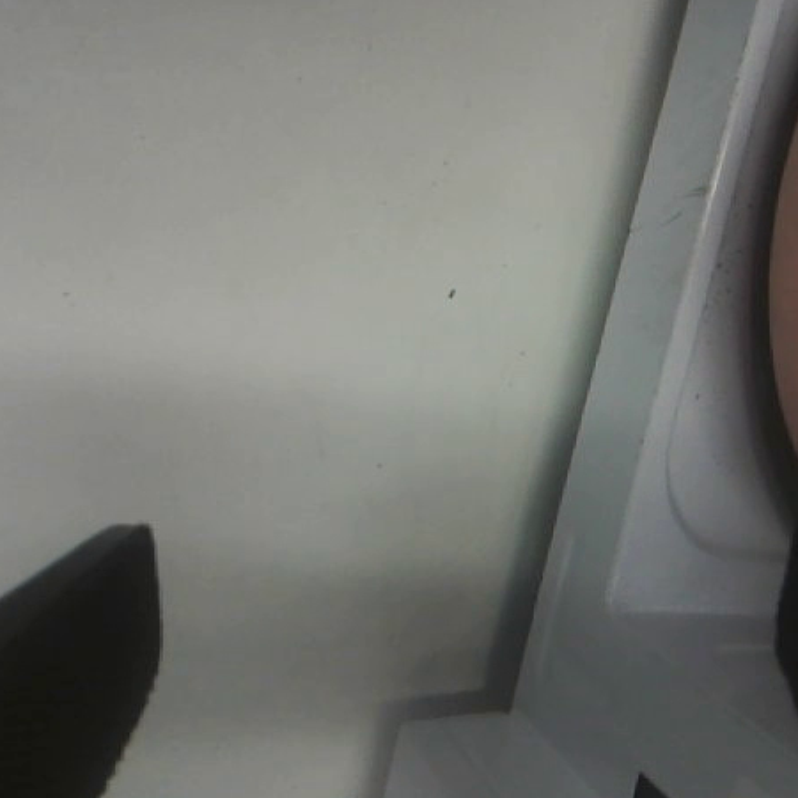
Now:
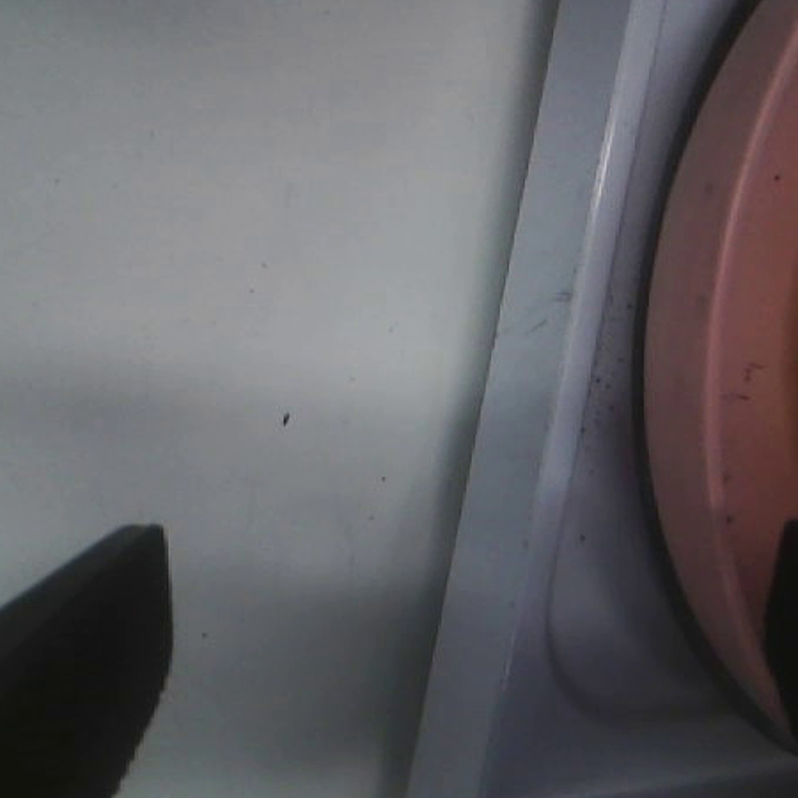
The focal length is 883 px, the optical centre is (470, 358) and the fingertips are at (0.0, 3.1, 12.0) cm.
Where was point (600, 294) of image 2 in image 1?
[730, 191]
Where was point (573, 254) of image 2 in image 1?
[709, 156]
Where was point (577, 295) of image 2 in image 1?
[711, 190]
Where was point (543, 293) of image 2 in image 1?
[678, 191]
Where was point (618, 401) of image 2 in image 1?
[735, 285]
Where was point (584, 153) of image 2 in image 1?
[720, 76]
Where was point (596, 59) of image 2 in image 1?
out of view
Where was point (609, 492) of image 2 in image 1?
[721, 362]
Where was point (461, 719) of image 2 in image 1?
[593, 542]
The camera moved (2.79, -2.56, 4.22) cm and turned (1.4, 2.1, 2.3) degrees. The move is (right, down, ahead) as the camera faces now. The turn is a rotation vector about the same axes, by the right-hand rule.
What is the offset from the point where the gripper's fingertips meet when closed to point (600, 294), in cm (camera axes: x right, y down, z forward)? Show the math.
Same point in image 1: (730, 191)
Lens distortion: small
Corrected for the turn = (730, 191) rotated by (-1.4, -2.1, -2.3) degrees = (688, 205)
Shift in y = 205 - 294 = -89 px
Pixels from centre = 205 - 358 = -153 px
Depth = (focal length * move down - pixels from centre * move ahead) / shift = (883 * (-2.56) - (-153) * 4.22) / (-89) = (-2260.48 - (-645.66)) / (-89) = -1614.82 / (-89) = 18.1 cm
Right of the camera = (x - centre x) * depth / focal length = (600 - 470) * 18.1 / 883 = 2.7 cm
Down from the camera = (y - centre y) * depth / focal length = (294 - 358) * 18.1 / 883 = -1.3 cm
Offset = (right, down, depth) - fingertips = (2.7, -1.3, 18.1) - (0.0, 3.1, 12.0) = (2.7, -4.4, 6.1) cm
Would the fingertips close on that exact spot? no
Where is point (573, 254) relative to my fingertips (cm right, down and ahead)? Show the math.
Same point in image 1: (709, 156)
Lens distortion: small
Corrected for the turn = (709, 156) rotated by (-1.4, -2.1, -2.3) degrees = (666, 172)
Shift in x = 666 - 573 = 93 px
Pixels from centre = 666 - 470 = 196 px
Depth = (focal length * move right - pixels from centre * move ahead) / shift = (883 * 2.79 - 196 * 4.22) / 93 = (2463.57 - 827.12) / 93 = 1636.45 / 93 = 17.6 cm
Right of the camera = (x - centre x) * depth / focal length = (573 - 470) * 17.6 / 883 = 2.1 cm
Down from the camera = (y - centre y) * depth / focal length = (254 - 358) * 17.6 / 883 = -2.1 cm
Offset = (right, down, depth) - fingertips = (2.1, -2.1, 17.6) - (0.0, 3.1, 12.0) = (2.1, -5.2, 5.6) cm
Would the fingertips close on that exact spot? no
